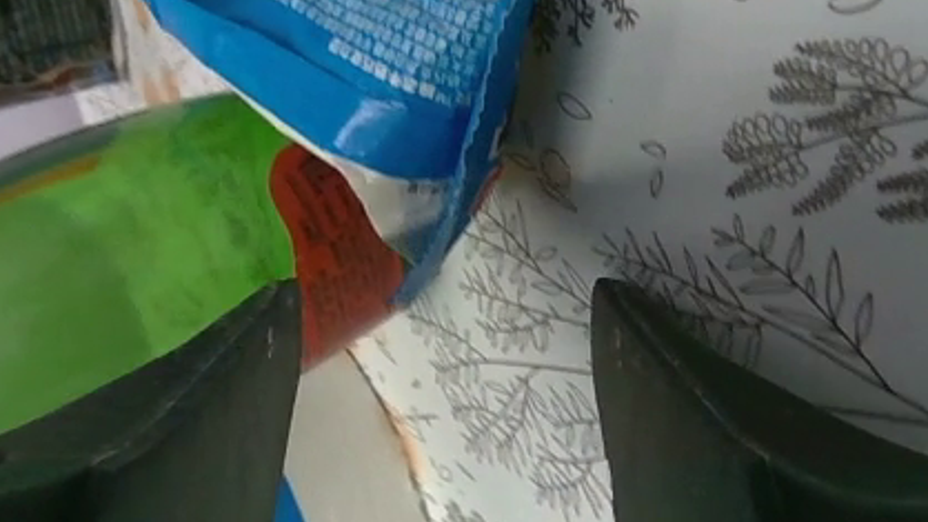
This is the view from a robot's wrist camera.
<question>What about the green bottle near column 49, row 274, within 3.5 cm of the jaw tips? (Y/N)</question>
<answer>N</answer>
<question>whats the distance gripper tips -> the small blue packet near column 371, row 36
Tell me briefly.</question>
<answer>Estimated at 4.6 cm.</answer>
